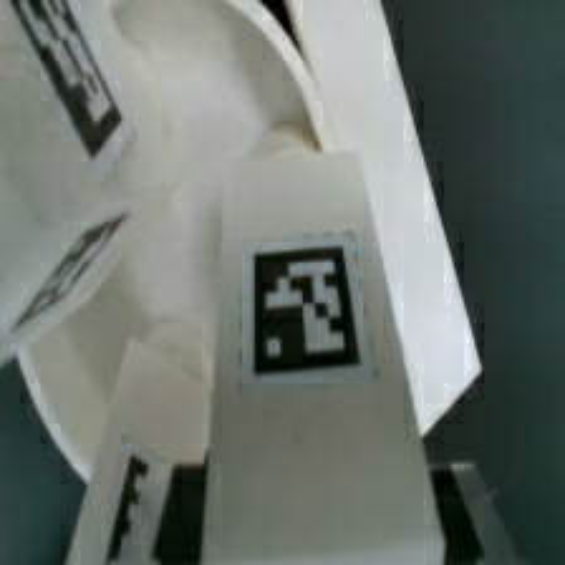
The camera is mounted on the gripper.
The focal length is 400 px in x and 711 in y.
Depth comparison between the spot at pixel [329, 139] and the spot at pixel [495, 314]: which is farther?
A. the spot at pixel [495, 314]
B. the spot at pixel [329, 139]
A
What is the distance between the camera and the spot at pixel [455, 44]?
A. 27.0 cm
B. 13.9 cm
B
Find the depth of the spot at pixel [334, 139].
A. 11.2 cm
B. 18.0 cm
A
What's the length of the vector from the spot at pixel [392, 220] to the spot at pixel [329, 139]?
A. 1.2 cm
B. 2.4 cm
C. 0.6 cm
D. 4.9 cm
B
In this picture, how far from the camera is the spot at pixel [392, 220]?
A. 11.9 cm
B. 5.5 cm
A
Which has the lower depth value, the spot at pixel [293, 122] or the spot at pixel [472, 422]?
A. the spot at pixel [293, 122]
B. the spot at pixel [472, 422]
A
